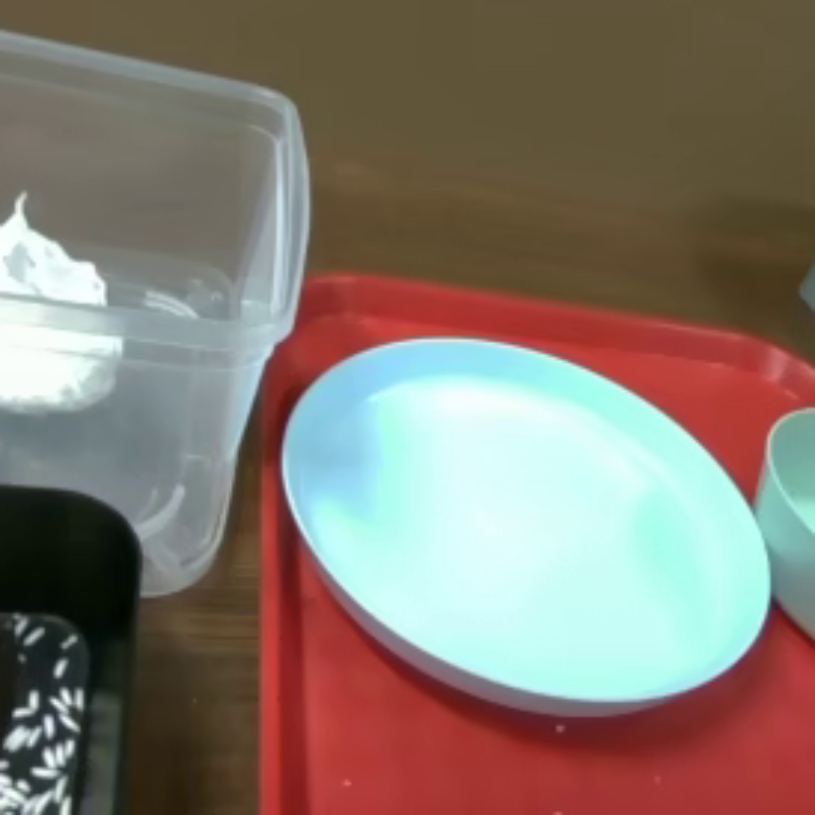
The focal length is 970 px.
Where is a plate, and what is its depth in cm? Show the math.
Pixel: (527, 527)
Endpoints: (293, 414), (750, 643)
Size in pixels = √((750 − 293)² + (643 − 414)²) = 511 px
Physical size ≈ 18.2 cm
Depth = focal length × physical size / size in pixels = 970 × 18.2 / 511 = 34.5 cm
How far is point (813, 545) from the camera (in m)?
0.340
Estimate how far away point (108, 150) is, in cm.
39.5
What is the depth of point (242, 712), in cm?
27.2
